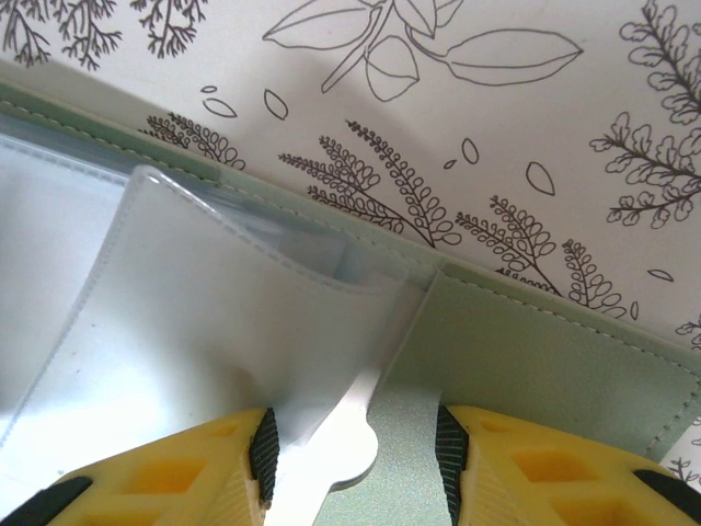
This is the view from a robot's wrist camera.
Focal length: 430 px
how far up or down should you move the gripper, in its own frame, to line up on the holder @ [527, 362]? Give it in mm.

17 mm up

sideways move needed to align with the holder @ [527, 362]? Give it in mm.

34 mm right

